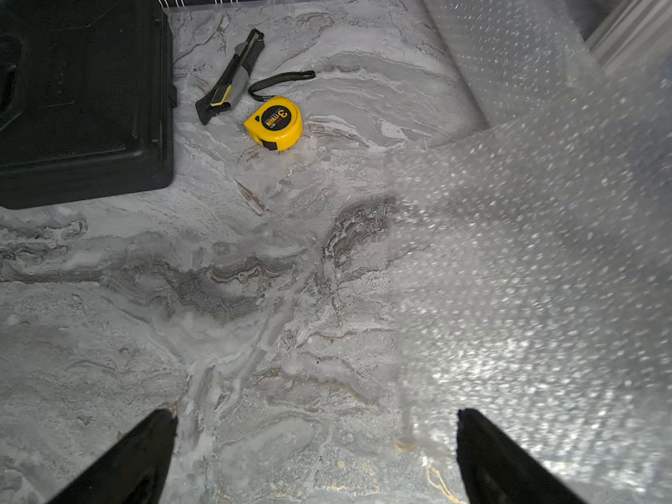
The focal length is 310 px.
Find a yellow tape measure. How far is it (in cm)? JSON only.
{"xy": [275, 126], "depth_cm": 34.9}
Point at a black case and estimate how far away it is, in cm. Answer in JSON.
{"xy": [71, 137], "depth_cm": 30.6}
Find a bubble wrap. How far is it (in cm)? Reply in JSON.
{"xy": [641, 404], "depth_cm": 27.9}
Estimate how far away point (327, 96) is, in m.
0.39
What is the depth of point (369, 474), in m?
0.27
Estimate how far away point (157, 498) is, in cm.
9.3
